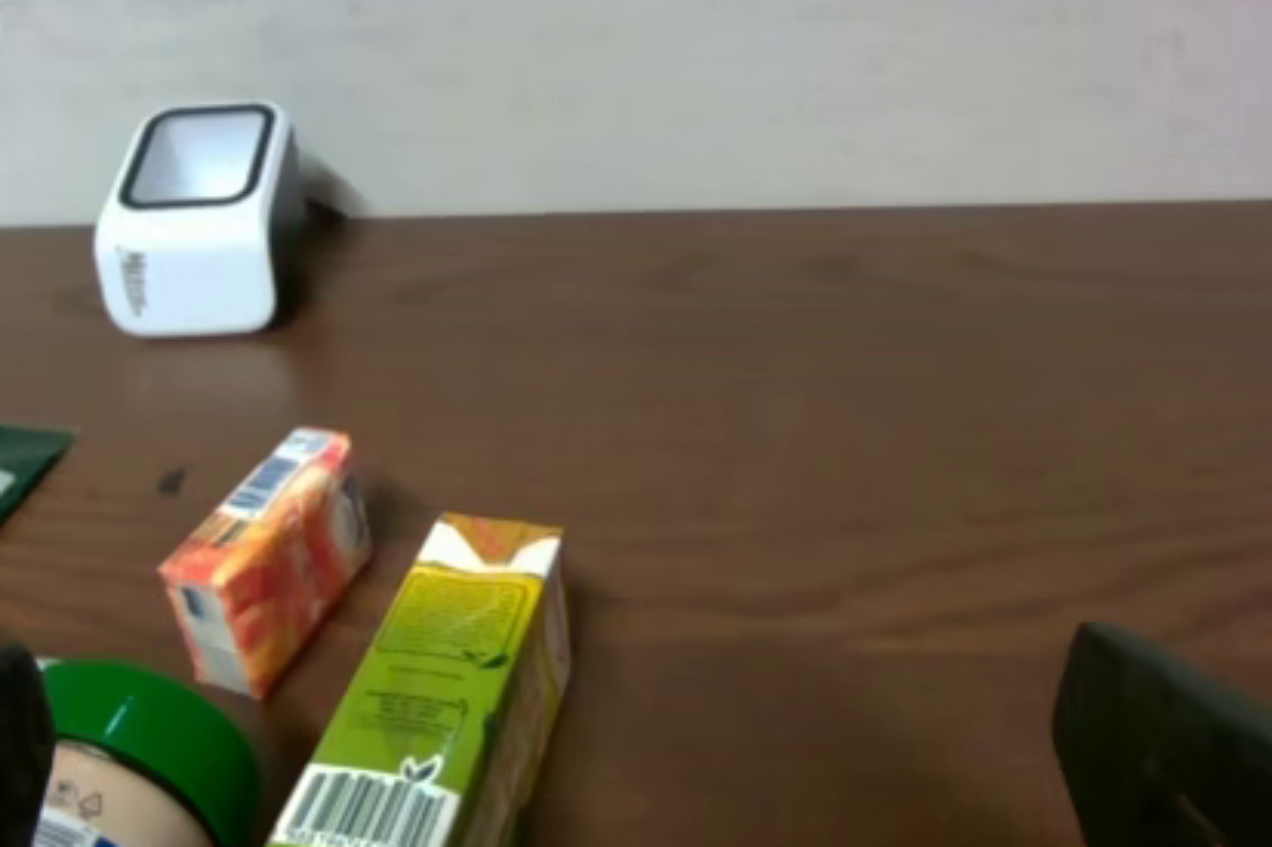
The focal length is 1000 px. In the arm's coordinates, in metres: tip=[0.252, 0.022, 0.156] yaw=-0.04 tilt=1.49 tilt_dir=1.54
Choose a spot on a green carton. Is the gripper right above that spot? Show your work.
Green carton: pixel (426, 716)
Going straight down, the gripper lands: below the image
Gap right in the image ≈ -0.034 m
Gap up in the image ≈ 0.093 m
Image right, in the arm's axes = (cos(yaw), sin(yaw)) = (cos(-0.04), sin(-0.04)) = (0.999, -0.040)
Image up, in the arm's axes = (-sin(yaw), cos(yaw)) = (0.040, 0.999)
Move = gap right × image right + gap up × image up = -0.034 × (0.999, -0.040) + 0.093 × (0.040, 0.999) = (-0.030, 0.094) m
New position = tip + move = (0.252, 0.022) + (-0.030, 0.094) = (0.222, 0.116) m
Length of the move = √((-0.030)² + 0.094²) = 0.099 m
Lined up (within 0.02 m)? 0.099 ≥ 0.02, so no
